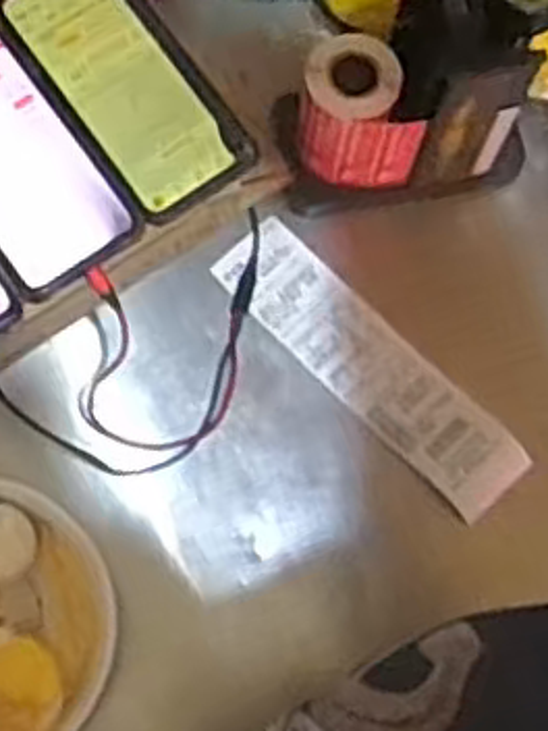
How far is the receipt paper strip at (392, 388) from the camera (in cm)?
74.5
